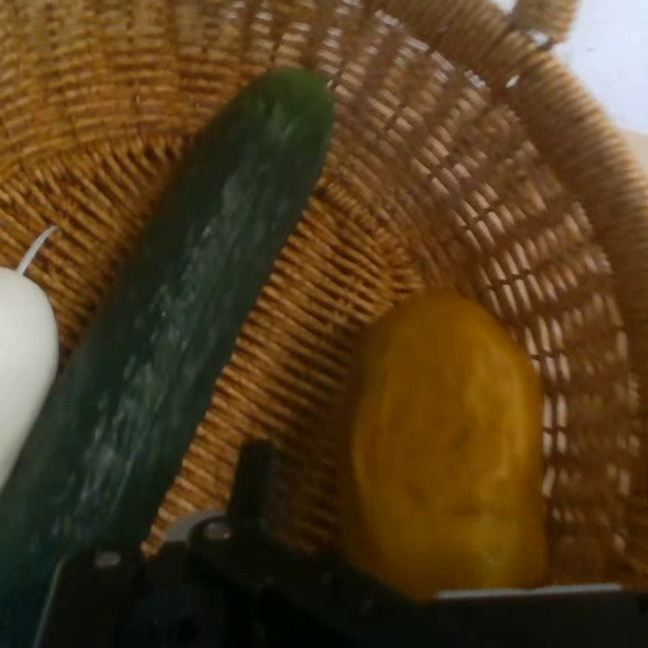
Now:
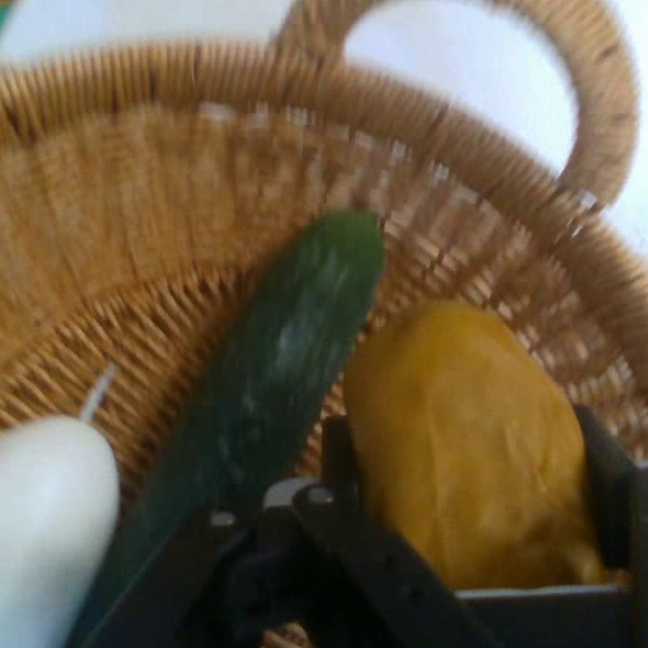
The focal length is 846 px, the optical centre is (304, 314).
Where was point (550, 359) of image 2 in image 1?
[508, 215]
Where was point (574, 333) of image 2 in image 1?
[531, 182]
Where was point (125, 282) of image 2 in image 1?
[64, 145]
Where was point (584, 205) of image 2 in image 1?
[536, 40]
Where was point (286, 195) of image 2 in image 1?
[232, 53]
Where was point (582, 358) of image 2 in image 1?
[540, 208]
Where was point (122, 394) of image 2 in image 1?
[64, 258]
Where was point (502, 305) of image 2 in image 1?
[459, 164]
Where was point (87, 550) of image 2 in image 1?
[23, 398]
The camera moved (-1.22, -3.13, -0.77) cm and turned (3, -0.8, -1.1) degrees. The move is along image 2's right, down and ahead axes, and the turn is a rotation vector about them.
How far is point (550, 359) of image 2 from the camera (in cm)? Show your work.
Same point in image 1: (508, 215)
Lens distortion: small
Without the rotation = (508, 215) rotated by (-3, 0.8, 1.1) degrees = (521, 263)
Shift in y = 263 − 359 = -96 px
Pixels from centre = 263 − 314 = -51 px
Depth = (focal length × move down − pixels from centre × move ahead) ÷ shift = (846 × (-3.13) − (-51) × (-0.77)) ÷ (-96) = (-2647.98 − 39.27) ÷ (-96) = -2687.25 ÷ (-96) = 28.0 cm
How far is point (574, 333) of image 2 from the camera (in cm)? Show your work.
Same point in image 1: (531, 182)
Lens distortion: small
Without the rotation = (531, 182) rotated by (-3, 0.8, 1.1) degrees = (544, 231)
Shift in y = 231 − 333 = -102 px
Pixels from centre = 231 − 314 = -83 px
Depth = (focal length × move down − pixels from centre × move ahead) ÷ shift = (846 × (-3.13) − (-83) × (-0.77)) ÷ (-102) = (-2647.98 − 63.91) ÷ (-102) = -2711.89 ÷ (-102) = 26.6 cm
